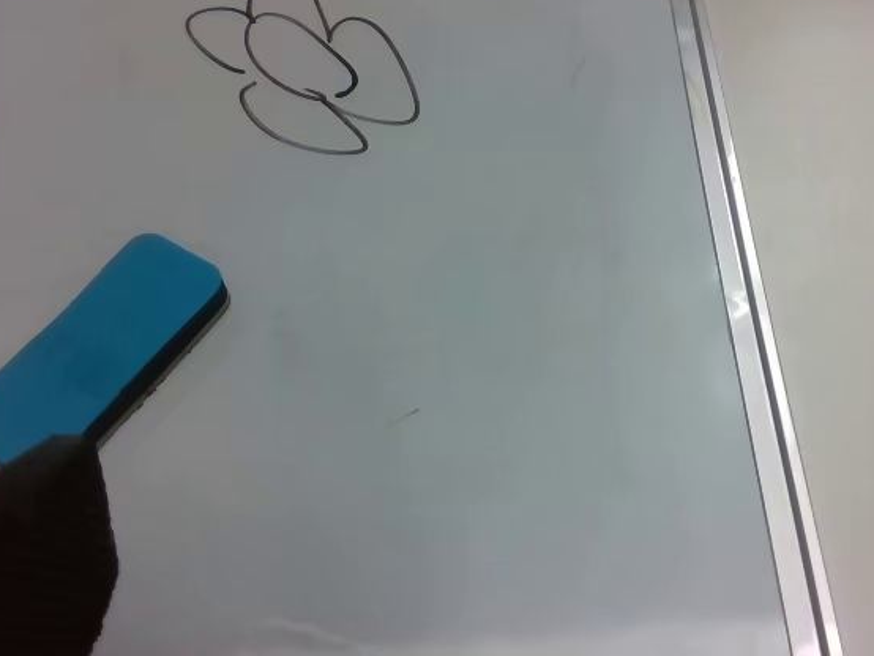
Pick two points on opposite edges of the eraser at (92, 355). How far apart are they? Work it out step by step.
True size ≈ 5.3 cm
Endpoints: (55, 318), (141, 404)
Size in pixels = sqrt((141 - 55)^2 + (404 - 318)^2) = 122 px
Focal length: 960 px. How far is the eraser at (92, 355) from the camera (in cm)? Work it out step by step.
Distance from the camera = focal length * true size / size in pixels = 960 * 5.3 / 122 = 41.7 cm
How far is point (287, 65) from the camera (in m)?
0.547
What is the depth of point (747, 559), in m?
0.378
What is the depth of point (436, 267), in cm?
46.1
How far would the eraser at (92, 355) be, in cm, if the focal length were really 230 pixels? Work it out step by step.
Distance from the camera = focal length * true size / size in pixels = 230 * 5.3 / 122 = 10.0 cm
